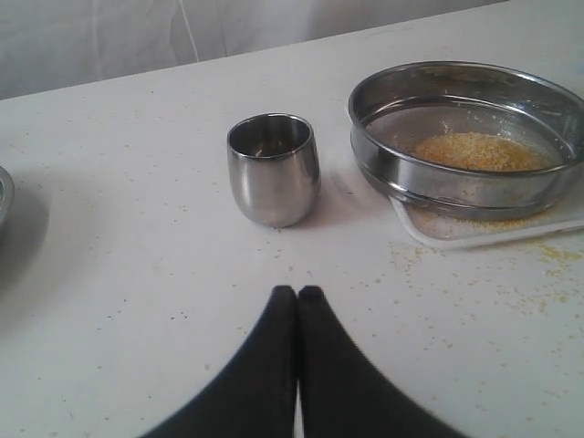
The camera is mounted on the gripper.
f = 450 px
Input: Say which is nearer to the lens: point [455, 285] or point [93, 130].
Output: Point [455, 285].
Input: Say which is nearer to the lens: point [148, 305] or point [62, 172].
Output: Point [148, 305].
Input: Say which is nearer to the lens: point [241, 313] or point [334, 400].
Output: Point [334, 400].
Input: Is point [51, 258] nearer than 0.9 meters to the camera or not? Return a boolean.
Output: True
